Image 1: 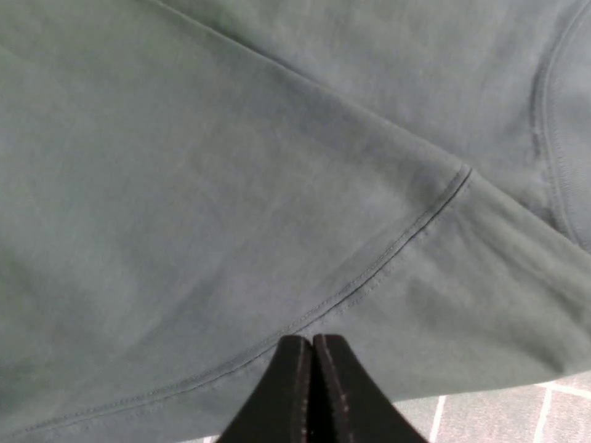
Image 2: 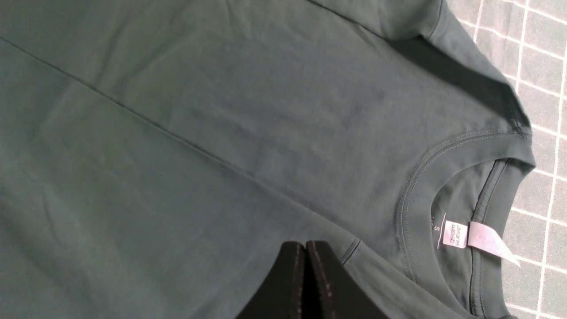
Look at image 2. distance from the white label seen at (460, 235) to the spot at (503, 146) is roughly 0.093 m
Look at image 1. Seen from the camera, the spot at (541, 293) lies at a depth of 0.254 m.
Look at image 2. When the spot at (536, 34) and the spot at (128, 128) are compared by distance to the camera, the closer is the spot at (128, 128).
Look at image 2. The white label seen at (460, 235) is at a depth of 0.339 m.
